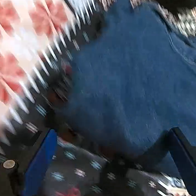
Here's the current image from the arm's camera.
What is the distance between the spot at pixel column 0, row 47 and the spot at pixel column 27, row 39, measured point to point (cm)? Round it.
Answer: About 3cm, straight-line.
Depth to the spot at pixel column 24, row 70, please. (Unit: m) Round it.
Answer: 0.13m or so.
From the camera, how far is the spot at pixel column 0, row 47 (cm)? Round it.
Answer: 12cm or so.
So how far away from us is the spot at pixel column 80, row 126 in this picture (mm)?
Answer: 114mm, roughly.
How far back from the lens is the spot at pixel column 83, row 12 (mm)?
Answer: It's roughly 175mm from the lens.
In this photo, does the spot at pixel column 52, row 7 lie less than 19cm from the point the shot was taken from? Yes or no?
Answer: yes
